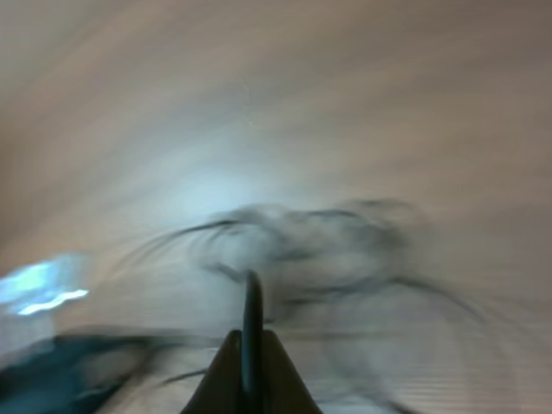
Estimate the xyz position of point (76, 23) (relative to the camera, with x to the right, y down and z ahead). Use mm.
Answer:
(-298, -275, 550)

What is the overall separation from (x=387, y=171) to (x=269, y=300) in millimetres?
171

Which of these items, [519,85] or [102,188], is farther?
[102,188]

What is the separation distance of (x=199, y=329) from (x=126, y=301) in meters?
0.127

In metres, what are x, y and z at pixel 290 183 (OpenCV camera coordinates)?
(0.014, -0.024, 0.385)

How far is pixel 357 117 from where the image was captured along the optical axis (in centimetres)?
35.6

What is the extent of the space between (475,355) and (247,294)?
0.212 meters

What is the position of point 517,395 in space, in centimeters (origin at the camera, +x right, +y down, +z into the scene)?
(17.6, 13.8, 28.8)

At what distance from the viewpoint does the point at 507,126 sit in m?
0.298

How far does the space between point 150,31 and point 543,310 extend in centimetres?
52.0

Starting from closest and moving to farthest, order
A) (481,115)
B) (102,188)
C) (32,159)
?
(481,115) < (102,188) < (32,159)

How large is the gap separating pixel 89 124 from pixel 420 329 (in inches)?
20.21

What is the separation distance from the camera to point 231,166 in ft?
1.384

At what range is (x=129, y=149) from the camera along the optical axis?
1.663ft

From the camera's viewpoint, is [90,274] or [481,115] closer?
[481,115]

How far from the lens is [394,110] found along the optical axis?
13.38 inches

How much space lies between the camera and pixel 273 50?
40.4cm

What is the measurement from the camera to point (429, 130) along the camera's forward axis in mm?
325

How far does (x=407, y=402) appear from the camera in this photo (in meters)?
0.323

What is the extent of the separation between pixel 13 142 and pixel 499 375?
782 mm

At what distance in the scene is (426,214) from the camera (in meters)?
0.323

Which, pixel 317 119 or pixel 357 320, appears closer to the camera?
pixel 357 320

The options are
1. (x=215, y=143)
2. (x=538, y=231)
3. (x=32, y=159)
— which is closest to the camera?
(x=538, y=231)
